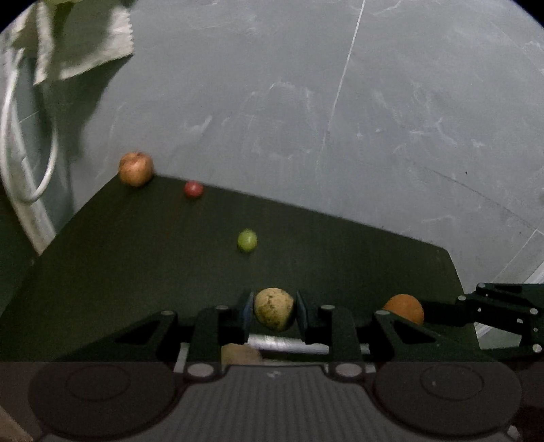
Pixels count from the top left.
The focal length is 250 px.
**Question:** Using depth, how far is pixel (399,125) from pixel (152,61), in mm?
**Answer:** 385

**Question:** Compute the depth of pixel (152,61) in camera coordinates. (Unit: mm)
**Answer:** 287

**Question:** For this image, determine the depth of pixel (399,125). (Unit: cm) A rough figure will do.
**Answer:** 31

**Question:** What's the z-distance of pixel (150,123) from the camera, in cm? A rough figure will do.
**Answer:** 36

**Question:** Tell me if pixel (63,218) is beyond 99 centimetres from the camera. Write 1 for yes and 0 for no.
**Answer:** 0

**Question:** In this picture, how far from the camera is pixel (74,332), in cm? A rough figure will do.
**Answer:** 20

